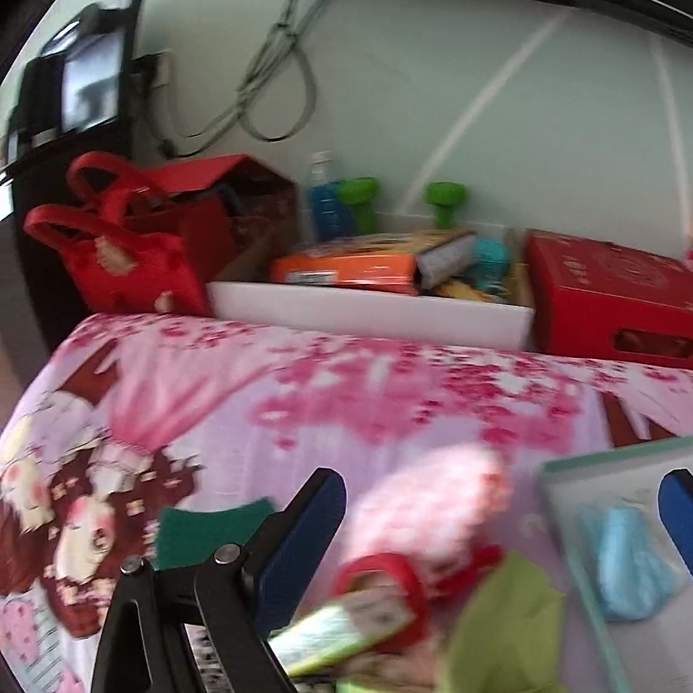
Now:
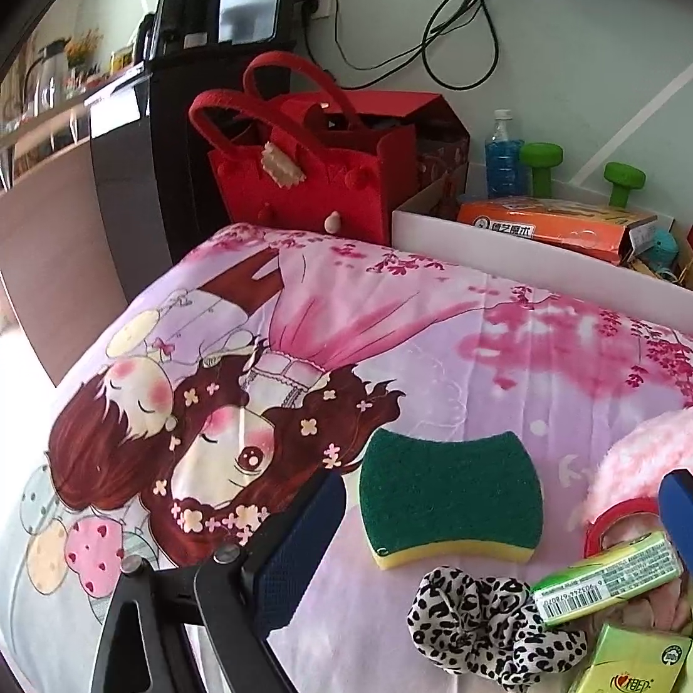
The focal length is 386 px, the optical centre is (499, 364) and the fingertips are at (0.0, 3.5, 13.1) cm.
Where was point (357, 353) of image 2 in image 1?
[171, 432]
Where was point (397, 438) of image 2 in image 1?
[180, 513]
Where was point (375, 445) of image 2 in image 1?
[162, 520]
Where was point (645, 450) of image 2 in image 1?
[376, 504]
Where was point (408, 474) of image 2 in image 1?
[185, 545]
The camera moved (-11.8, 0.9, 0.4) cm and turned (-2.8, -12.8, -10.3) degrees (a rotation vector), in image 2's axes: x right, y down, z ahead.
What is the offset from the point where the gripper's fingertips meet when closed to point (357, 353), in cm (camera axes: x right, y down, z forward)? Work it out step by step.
In image 1: (171, 432)
Lens distortion: too large to triangulate
Depth by eye ≈ 29.6 cm
Right of the camera ≈ -11.4 cm
Down from the camera ≈ -0.9 cm
From the fingertips = (right, down, depth) - fingertips = (-11.4, -0.9, 29.6) - (0.0, 3.5, 13.1) = (-11.4, -4.4, 16.5) cm
Would the fingertips close on that exact spot? no
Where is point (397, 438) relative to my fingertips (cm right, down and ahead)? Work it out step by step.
In image 1: (180, 513)
Lens distortion: too large to triangulate
Depth by eye ≈ 20.9 cm
Right of the camera ≈ -5.7 cm
Down from the camera ≈ 4.2 cm
From the fingertips = (right, down, depth) - fingertips = (-5.7, 4.2, 20.9) - (0.0, 3.5, 13.1) = (-5.7, 0.7, 7.8) cm
Would the fingertips close on that exact spot? no
